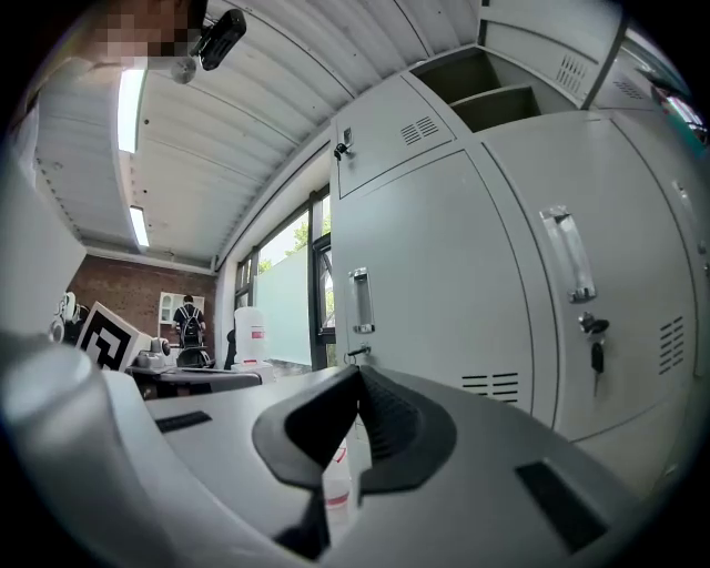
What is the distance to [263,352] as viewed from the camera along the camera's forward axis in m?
1.234

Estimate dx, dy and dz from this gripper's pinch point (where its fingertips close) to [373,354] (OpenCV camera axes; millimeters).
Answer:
(28, 52, 138)

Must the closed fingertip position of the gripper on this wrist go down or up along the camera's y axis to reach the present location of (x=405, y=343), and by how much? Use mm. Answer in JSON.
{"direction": "down", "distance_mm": 26}

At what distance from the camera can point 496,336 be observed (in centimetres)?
15.2

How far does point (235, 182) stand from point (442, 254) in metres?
2.530

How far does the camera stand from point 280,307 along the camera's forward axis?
193.8 cm

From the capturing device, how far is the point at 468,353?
6.60 inches

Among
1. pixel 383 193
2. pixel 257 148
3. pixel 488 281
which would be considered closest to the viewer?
pixel 488 281

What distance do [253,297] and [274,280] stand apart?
0.742m

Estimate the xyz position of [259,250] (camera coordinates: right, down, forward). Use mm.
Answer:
(-1788, -628, 2693)

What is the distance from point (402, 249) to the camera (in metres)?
0.241

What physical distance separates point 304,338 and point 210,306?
3507 mm

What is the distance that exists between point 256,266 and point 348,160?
2873mm

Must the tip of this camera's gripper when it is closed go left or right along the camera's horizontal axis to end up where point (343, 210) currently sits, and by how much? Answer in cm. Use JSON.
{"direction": "left", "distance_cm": 2.7}

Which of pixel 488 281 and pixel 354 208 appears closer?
pixel 488 281

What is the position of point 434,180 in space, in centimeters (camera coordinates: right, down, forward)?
(11.5, -16.2, 22.1)

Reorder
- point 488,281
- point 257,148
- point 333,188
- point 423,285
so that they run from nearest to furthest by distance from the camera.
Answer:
1. point 488,281
2. point 423,285
3. point 333,188
4. point 257,148

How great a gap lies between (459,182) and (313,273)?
1.374 meters

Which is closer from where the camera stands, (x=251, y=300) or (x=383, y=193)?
(x=383, y=193)

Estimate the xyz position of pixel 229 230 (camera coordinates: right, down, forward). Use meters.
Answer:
(-2.383, -1.010, 2.531)

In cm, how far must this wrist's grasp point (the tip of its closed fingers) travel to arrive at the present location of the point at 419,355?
13.4

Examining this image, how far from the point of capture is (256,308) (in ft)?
4.241

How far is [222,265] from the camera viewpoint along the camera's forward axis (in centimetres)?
331.0

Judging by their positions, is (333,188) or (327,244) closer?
(333,188)

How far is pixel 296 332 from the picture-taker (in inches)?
65.29

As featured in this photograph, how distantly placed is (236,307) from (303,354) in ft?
7.983

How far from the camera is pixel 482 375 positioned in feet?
0.504
